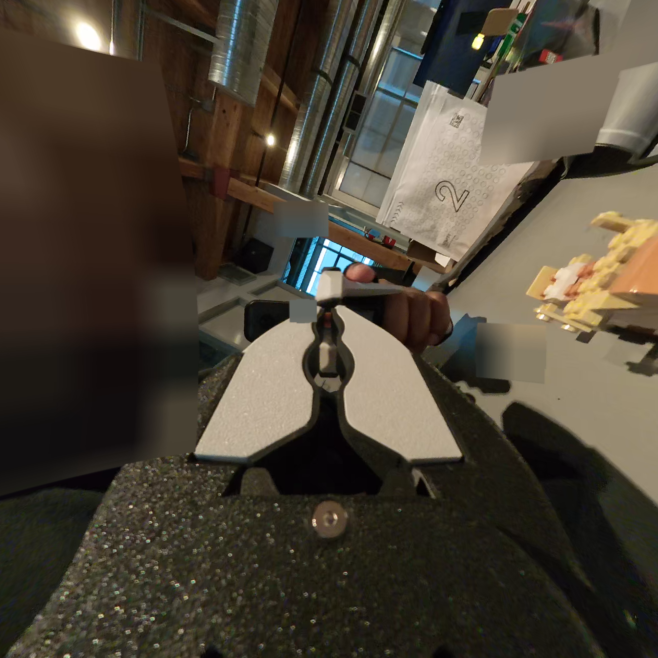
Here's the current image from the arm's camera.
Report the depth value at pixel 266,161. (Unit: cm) Pixel 266,161 sits about 459.7 cm away.
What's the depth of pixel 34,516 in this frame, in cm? That's 20.4 cm.
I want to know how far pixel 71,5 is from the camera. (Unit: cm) Roughly 171.9 cm.
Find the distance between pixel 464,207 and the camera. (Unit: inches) Approximately 13.3 in.
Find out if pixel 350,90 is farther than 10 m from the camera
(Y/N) N
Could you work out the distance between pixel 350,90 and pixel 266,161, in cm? Straight line: 186.8 cm.
